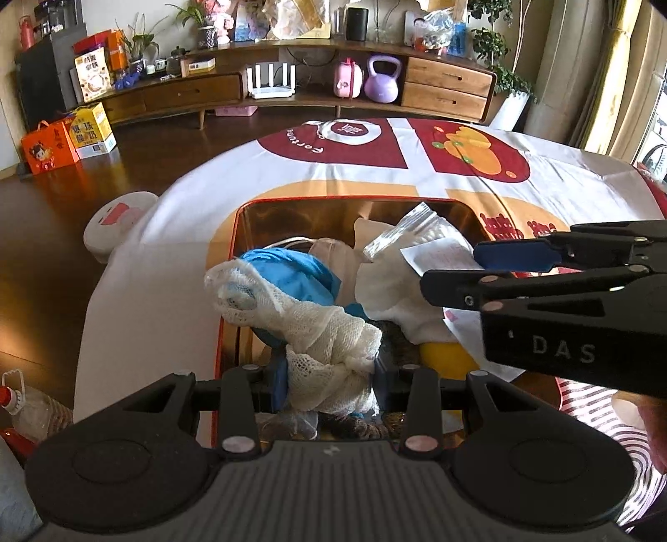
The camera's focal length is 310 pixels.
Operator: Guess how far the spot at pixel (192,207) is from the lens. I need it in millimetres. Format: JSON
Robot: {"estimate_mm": 316}
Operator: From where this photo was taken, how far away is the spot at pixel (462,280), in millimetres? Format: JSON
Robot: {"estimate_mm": 134}
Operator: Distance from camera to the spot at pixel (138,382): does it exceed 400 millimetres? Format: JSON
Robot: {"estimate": false}
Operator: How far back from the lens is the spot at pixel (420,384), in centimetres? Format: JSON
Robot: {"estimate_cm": 8.8}
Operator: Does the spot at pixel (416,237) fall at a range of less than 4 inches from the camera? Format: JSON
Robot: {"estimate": false}
